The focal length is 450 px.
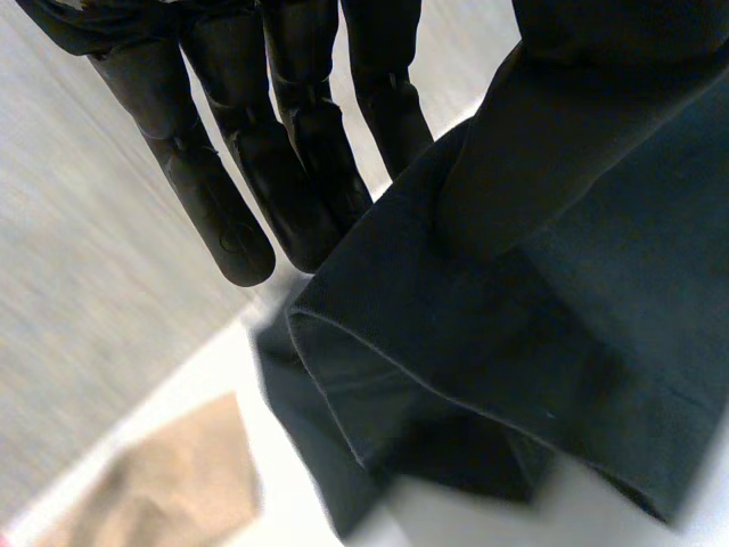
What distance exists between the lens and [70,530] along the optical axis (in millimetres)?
358

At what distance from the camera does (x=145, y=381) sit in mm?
641

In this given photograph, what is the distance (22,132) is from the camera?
553 mm

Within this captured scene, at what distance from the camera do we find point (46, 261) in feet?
1.879

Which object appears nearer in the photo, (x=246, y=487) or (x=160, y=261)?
(x=246, y=487)

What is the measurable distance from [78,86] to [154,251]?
0.232 m

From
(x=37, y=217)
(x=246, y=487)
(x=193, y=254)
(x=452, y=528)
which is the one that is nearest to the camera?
(x=452, y=528)

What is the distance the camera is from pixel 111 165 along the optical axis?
1.978 ft

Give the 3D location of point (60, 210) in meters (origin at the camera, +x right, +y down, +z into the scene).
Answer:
(-0.397, -0.087, 0.578)

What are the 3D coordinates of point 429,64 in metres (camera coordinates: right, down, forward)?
(0.123, -0.409, 0.854)

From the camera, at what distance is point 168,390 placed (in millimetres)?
614

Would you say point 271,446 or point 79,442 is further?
point 79,442

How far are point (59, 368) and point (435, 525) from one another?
1.889 feet

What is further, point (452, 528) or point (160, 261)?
point (160, 261)

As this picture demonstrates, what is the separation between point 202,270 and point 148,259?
7.5 centimetres

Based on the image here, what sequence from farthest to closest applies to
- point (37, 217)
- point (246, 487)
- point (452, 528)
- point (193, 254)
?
1. point (193, 254)
2. point (37, 217)
3. point (246, 487)
4. point (452, 528)

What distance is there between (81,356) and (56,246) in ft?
0.490

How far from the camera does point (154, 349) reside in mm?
644

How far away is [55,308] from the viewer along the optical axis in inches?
22.87

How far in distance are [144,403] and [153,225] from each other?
10.10 inches

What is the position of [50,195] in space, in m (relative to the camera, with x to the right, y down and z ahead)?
(-0.406, -0.106, 0.571)

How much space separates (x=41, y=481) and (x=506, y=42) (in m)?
1.121

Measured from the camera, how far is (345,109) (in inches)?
30.30
